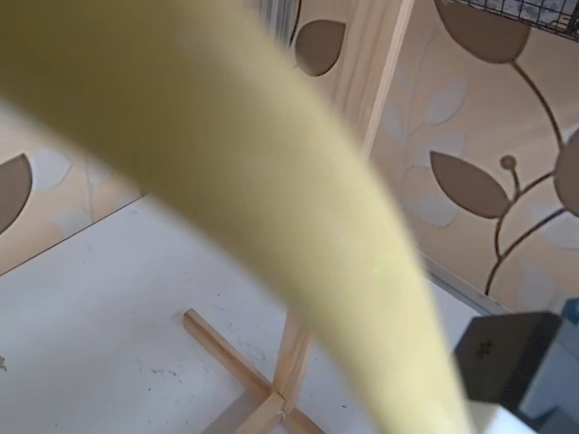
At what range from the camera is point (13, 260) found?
0.539 meters

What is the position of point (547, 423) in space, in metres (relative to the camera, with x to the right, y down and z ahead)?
(0.054, 0.041, 0.108)

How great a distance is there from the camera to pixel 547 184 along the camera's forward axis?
22.71 inches

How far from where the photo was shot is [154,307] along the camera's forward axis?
1.699 ft

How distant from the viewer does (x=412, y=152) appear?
66.9cm

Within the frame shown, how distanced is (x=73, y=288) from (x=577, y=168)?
1.868ft

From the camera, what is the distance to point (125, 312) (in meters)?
0.507

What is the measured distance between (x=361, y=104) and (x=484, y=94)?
39.4 cm

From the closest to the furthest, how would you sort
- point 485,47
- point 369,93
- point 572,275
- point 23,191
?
point 369,93
point 23,191
point 485,47
point 572,275

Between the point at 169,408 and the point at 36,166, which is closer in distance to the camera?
the point at 169,408

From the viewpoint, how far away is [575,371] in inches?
4.46

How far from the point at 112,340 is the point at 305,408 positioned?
212 mm

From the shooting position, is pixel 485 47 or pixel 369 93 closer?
pixel 369 93

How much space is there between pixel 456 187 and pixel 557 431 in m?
0.568

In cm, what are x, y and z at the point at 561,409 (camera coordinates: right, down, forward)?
(5.7, 3.9, 10.9)

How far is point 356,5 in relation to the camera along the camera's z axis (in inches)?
8.46

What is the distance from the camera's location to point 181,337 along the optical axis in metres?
0.496

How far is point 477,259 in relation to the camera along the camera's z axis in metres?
0.667

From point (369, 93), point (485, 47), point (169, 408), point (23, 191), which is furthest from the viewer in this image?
point (485, 47)

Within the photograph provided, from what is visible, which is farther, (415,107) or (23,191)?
(415,107)

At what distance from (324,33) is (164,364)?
18.65 inches

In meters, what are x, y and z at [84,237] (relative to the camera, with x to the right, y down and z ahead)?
(-0.269, 0.026, 0.578)

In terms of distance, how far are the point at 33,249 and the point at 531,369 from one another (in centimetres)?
58.5
